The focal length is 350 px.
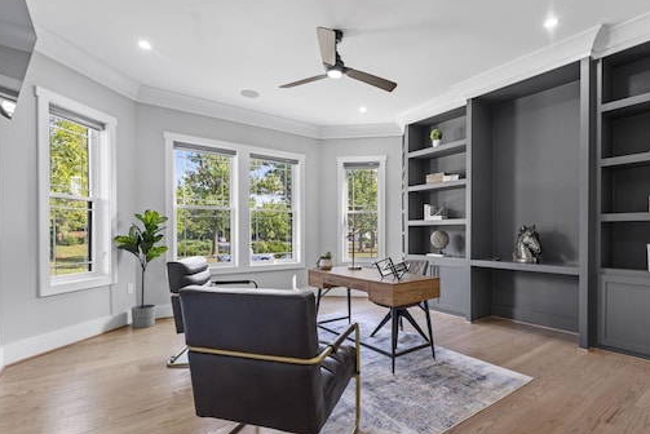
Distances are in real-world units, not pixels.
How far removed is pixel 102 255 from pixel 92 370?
5.15 feet

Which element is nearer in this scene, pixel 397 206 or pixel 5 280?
pixel 5 280

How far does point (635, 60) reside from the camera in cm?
324

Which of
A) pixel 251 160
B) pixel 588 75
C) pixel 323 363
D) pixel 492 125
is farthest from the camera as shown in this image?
pixel 251 160

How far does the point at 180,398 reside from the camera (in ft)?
8.14

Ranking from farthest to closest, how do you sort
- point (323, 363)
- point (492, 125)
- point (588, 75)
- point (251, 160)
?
1. point (251, 160)
2. point (492, 125)
3. point (588, 75)
4. point (323, 363)

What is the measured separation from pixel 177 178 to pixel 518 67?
14.5ft

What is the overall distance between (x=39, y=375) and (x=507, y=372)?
3.74m

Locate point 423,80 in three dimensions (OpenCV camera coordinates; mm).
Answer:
(1200, -1633, 4290)

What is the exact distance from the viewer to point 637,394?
220 centimetres

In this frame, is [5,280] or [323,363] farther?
[5,280]

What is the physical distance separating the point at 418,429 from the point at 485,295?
2877mm

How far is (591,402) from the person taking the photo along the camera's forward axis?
7.01ft

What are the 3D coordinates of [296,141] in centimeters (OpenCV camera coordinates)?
(-44, -124, 603)

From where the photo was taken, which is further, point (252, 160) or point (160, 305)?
point (252, 160)

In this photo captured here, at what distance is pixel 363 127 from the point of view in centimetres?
604

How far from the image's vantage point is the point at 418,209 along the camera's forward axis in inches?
211

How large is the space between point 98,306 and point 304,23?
11.9 feet

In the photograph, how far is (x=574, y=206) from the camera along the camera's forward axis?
3.63m

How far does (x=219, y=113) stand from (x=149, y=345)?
322 cm

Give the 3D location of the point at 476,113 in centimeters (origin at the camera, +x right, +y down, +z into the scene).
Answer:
(191, -130, 438)

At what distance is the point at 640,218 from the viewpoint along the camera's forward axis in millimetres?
2856

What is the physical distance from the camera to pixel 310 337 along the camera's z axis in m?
1.43
